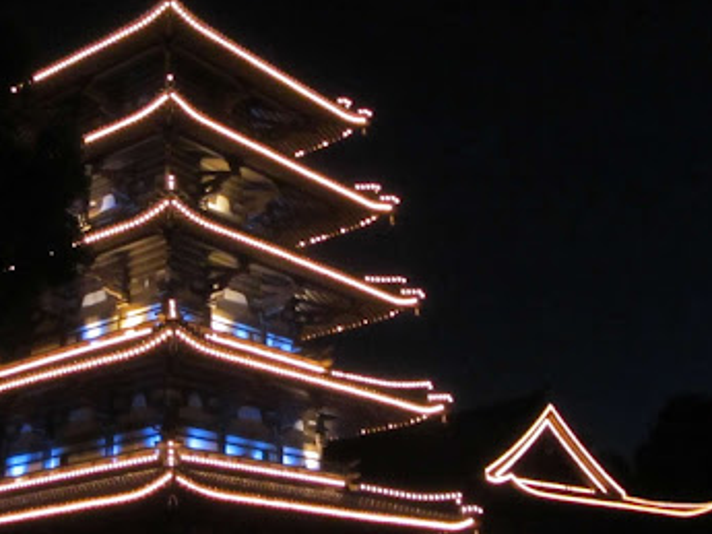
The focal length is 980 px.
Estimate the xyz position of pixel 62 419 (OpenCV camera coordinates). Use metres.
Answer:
(-6.67, 3.48, 22.09)

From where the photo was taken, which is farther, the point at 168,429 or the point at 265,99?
the point at 265,99

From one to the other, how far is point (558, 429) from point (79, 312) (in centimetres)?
1403

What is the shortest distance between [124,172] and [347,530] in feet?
34.0

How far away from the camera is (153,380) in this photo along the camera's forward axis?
20.7 m

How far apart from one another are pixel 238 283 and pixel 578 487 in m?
12.3

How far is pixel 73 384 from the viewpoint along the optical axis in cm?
2108

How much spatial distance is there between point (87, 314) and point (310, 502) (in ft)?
25.5

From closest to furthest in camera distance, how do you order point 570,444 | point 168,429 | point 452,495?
1. point 168,429
2. point 452,495
3. point 570,444

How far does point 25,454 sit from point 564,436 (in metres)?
15.2

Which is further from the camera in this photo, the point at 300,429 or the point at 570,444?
the point at 570,444

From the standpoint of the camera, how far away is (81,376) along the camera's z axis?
20.6m

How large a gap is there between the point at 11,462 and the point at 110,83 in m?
10.0

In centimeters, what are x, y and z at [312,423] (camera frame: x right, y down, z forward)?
(-107, 382, 2404)

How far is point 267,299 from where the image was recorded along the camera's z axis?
25.2 m

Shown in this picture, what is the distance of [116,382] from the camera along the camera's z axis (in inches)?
827

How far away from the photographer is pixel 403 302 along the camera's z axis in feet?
84.3

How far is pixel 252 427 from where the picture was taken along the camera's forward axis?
22.3 m

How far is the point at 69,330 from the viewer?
923 inches

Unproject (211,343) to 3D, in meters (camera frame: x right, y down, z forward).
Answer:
(-2.90, 1.53, 19.57)

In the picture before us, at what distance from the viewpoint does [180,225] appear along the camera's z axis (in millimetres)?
20942

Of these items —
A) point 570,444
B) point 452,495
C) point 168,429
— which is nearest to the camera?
point 168,429
